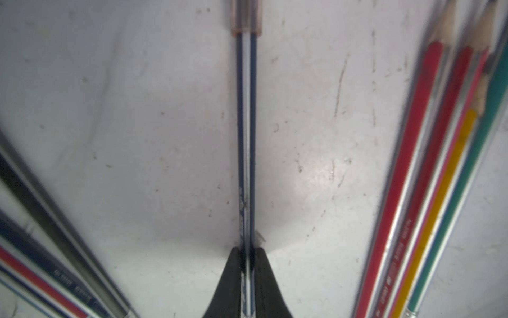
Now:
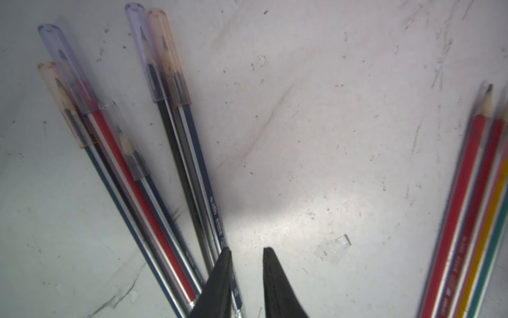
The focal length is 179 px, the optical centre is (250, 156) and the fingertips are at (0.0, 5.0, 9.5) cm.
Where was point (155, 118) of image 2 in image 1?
out of view
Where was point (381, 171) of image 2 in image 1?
[292, 146]
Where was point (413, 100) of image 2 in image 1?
[329, 27]
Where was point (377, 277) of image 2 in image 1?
[304, 272]
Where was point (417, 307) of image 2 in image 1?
[354, 296]
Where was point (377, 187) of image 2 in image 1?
[290, 167]
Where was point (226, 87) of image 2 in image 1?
[15, 31]
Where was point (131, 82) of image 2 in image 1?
out of view
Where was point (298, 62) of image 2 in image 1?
out of view
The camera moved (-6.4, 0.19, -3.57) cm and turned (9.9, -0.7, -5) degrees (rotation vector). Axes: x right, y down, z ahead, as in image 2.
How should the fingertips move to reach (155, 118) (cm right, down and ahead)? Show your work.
Same point in image 1: out of view, so can't triangulate
Depth ≈ 10.9 cm
Right of the camera = (x - centre x) · depth / focal length = (155 - 250) · 10.9 / 179 = -5.8 cm
Down from the camera = (y - centre y) · depth / focal length = (118 - 156) · 10.9 / 179 = -2.3 cm
From the fingertips = (right, down, depth) - fingertips = (-5.8, -2.3, 10.9) - (0.0, 5.0, 9.5) = (-5.8, -7.3, 1.4) cm
Would the fingertips close on that exact spot? no
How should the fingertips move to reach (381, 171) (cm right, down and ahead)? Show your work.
Same point in image 1: (292, 146)
Lens distortion: small
With the camera's turn undone = (292, 146) rotated by (-9.9, 0.7, 5) degrees = (294, 181)
Parallax in x = 294 - 381 = -87 px
Pixels from centre = 294 - 250 = 44 px
Depth = (focal length · move right - pixels from centre · move ahead) / parallax = (179 · (-6.4) - 44 · (-3.57)) / (-87) = (-1145.6 - (-157.08)) / (-87) = -988.52 / (-87) = 11.4 cm
Right of the camera = (x - centre x) · depth / focal length = (381 - 250) · 11.4 / 179 = 8.3 cm
Down from the camera = (y - centre y) · depth / focal length = (171 - 156) · 11.4 / 179 = 1.0 cm
From the fingertips = (right, down, depth) - fingertips = (8.3, 1.0, 11.4) - (0.0, 5.0, 9.5) = (8.3, -4.0, 1.9) cm
Would the fingertips close on that exact spot? no
